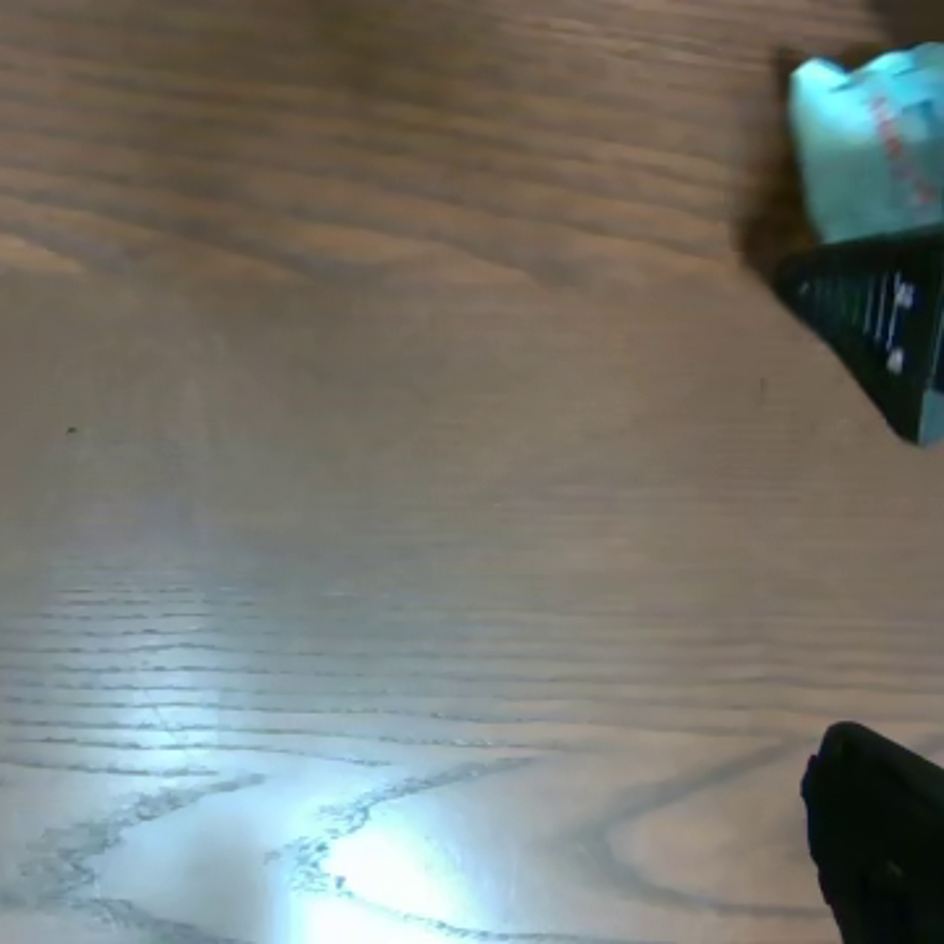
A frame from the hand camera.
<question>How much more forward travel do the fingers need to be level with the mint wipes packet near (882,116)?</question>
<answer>Something like 27 cm.</answer>
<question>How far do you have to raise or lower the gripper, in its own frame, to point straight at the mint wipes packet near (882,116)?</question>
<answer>The gripper should go 5 cm up.</answer>
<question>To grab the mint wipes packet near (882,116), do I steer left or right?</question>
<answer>For the mint wipes packet near (882,116), it's right.</answer>
